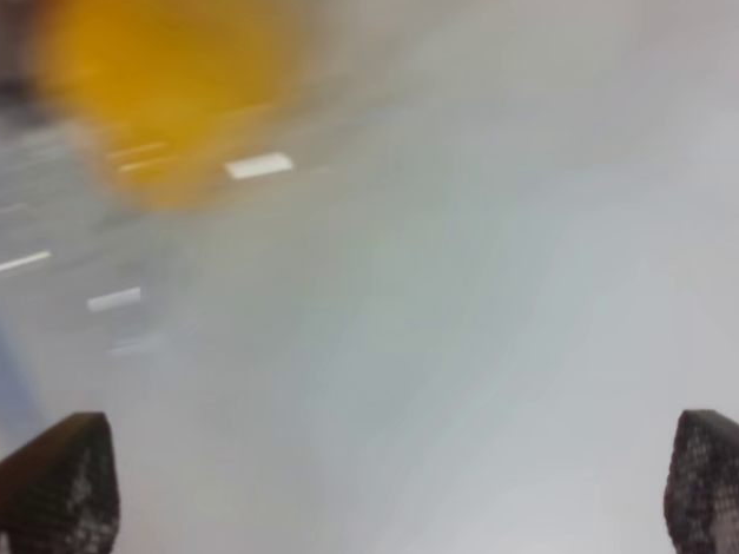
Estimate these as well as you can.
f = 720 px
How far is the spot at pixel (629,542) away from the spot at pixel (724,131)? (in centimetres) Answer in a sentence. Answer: The segment joining the spot at pixel (629,542) and the spot at pixel (724,131) has a length of 14 cm.
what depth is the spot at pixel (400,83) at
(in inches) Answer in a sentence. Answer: Along the camera's viewing axis, the spot at pixel (400,83) is 10 in out.
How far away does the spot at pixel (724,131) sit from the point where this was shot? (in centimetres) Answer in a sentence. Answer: The distance between the lens and the spot at pixel (724,131) is 21 cm.
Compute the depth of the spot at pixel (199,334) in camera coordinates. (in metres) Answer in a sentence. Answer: The spot at pixel (199,334) has a depth from the camera of 0.32 m.
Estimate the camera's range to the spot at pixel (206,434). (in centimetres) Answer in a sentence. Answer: The distance from the camera to the spot at pixel (206,434) is 32 cm.
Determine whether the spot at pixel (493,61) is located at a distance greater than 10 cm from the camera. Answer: yes
